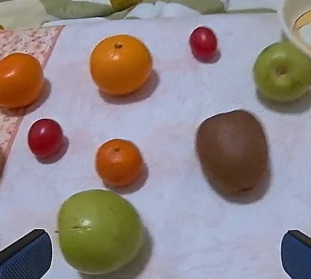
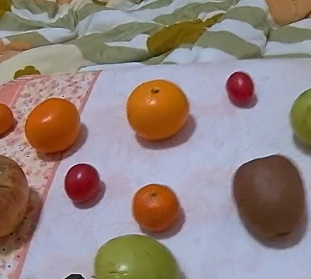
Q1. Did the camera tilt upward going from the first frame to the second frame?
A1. yes

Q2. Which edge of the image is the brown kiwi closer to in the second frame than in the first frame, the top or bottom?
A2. bottom

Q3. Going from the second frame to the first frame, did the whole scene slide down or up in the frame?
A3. up

